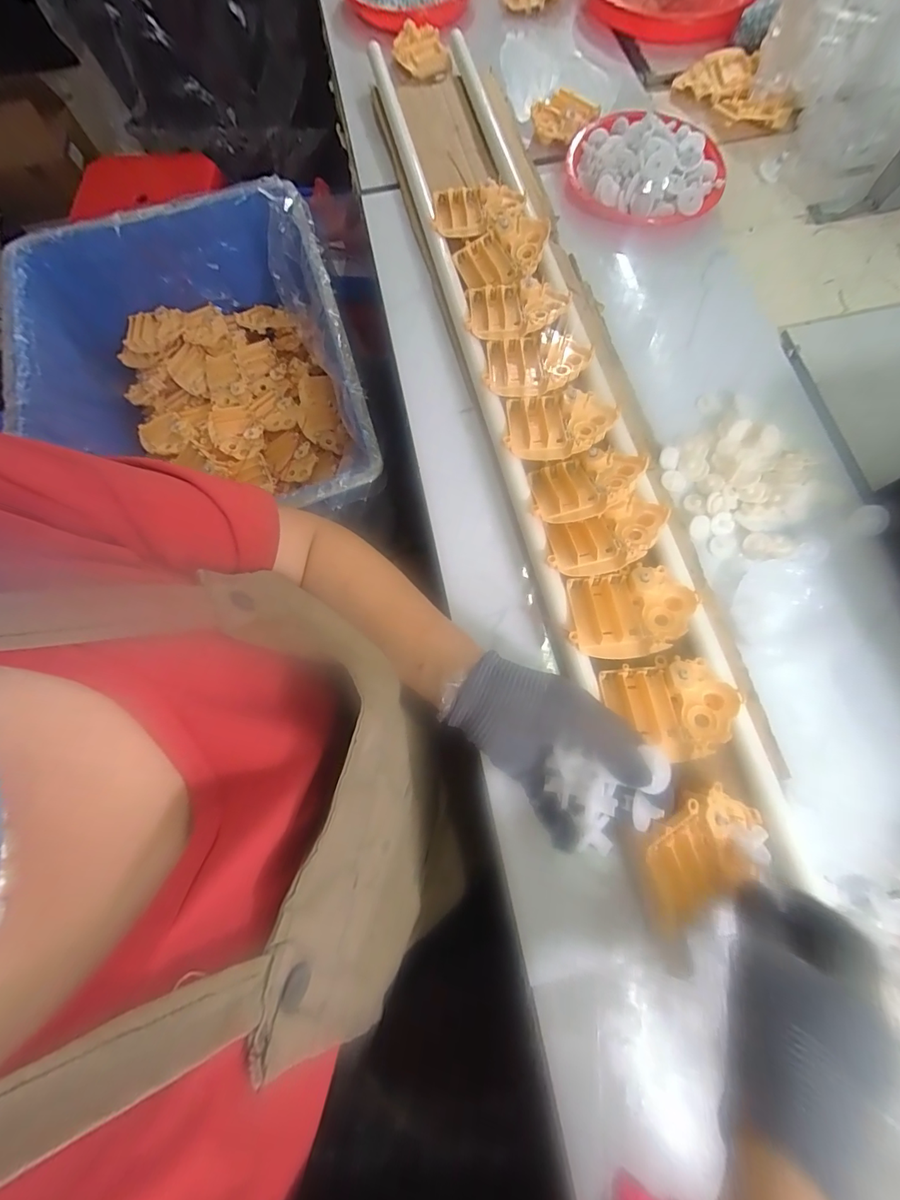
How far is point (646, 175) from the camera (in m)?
0.495
